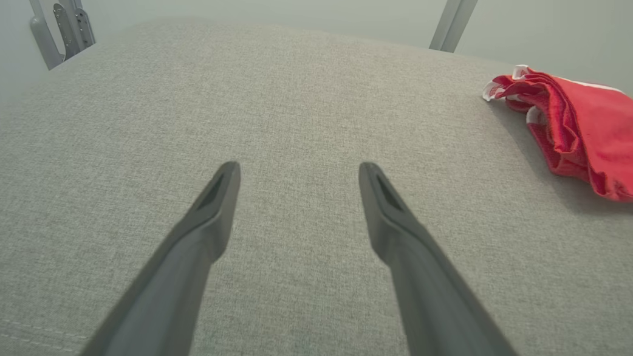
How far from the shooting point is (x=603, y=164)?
0.737 feet

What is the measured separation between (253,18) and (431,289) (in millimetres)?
779

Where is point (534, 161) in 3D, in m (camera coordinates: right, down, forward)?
(0.189, -0.014, 0.269)

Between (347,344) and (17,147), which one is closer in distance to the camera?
(347,344)

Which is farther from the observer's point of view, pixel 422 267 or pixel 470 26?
pixel 470 26

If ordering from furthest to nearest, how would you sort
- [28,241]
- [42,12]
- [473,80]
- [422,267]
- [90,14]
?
[90,14], [42,12], [473,80], [28,241], [422,267]

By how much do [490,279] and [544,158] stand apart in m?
0.15

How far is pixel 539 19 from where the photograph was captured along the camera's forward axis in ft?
2.31

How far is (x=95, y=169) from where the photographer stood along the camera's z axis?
7.48 inches

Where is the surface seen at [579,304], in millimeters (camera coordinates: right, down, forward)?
(159, 77, 191)

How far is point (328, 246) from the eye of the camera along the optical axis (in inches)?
7.30

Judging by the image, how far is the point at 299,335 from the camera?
155 millimetres

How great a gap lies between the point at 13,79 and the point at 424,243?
864mm

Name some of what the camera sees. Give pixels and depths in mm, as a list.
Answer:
- garment [588,129]: 231 mm

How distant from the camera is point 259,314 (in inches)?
6.17

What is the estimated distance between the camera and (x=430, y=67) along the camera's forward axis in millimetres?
379

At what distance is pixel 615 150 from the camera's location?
0.23m

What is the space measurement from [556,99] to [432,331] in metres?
0.26
